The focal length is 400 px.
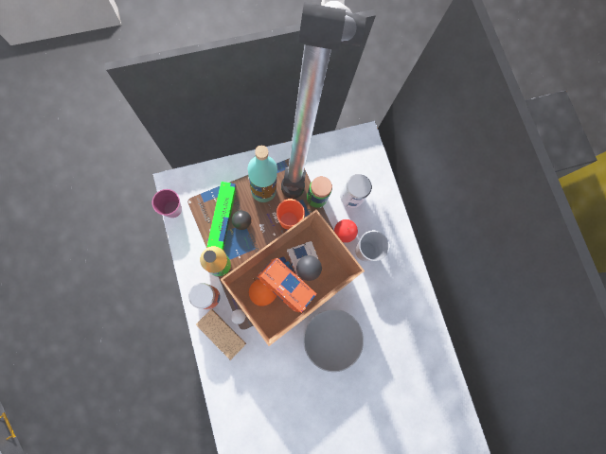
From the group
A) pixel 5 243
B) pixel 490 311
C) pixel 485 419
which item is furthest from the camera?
pixel 5 243

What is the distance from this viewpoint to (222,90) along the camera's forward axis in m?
1.26

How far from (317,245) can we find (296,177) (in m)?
0.23

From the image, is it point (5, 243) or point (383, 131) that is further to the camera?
point (5, 243)

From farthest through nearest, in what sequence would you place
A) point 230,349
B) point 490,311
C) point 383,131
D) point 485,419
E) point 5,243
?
point 5,243 > point 383,131 > point 485,419 > point 230,349 > point 490,311

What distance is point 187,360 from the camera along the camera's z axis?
76.67 inches

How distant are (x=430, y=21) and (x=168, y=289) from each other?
218.3 centimetres

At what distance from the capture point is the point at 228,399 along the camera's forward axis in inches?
42.97

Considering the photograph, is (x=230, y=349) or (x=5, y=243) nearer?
(x=230, y=349)

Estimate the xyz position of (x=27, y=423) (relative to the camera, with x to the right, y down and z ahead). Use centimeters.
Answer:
(-125.2, 89.5, 183.7)

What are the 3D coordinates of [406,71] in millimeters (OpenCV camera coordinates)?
(610, -917, 2375)

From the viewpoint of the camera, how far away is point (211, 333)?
1.09 metres

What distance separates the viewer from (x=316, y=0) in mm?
2427

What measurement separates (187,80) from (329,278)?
702 mm

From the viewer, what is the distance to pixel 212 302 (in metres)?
1.03

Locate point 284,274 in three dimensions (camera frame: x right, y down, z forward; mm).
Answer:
(-47, 121, 1018)

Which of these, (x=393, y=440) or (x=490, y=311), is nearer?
(x=490, y=311)

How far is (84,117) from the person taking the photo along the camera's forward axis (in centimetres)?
215.8

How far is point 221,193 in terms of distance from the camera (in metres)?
1.17

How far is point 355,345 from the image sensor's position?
1.11 m

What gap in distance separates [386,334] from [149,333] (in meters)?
1.29

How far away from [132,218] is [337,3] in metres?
1.62

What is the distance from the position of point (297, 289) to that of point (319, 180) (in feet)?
1.01
